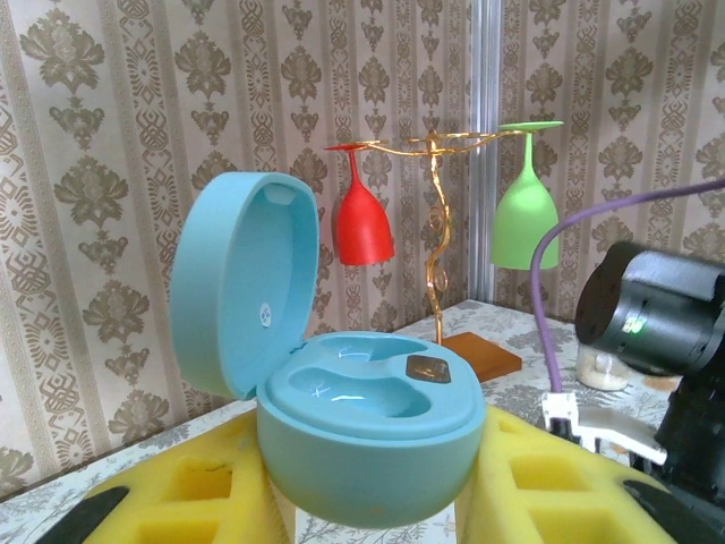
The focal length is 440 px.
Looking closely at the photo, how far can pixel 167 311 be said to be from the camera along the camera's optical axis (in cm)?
53.9

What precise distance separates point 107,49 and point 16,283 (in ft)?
0.84

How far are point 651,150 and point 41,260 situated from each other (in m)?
0.85

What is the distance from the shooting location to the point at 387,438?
67 millimetres

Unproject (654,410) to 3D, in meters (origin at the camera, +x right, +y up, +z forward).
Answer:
(0.353, -0.169, 0.536)

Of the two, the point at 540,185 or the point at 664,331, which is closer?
the point at 664,331

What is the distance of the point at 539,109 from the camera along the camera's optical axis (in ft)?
2.70

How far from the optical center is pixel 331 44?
64.2 cm

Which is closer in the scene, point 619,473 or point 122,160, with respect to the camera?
point 619,473

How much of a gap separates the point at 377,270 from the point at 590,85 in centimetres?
48.5

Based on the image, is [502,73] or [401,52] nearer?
[401,52]

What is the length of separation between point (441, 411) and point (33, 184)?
0.51 metres

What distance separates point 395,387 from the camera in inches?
3.27

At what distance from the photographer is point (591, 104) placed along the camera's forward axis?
756 mm

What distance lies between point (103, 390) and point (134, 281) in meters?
0.13

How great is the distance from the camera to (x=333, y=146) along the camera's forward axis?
0.62 metres

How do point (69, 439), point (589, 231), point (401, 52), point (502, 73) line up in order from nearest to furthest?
point (69, 439)
point (401, 52)
point (589, 231)
point (502, 73)

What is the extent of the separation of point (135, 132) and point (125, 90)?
0.143 ft

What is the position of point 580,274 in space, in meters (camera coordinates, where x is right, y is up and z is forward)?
(0.406, -0.004, 0.832)

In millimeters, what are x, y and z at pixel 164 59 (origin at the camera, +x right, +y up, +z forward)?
(-228, 241, 493)

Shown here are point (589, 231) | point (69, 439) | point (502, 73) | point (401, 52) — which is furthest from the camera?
point (502, 73)

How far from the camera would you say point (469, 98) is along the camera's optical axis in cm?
88.5

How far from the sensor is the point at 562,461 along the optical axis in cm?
7.3
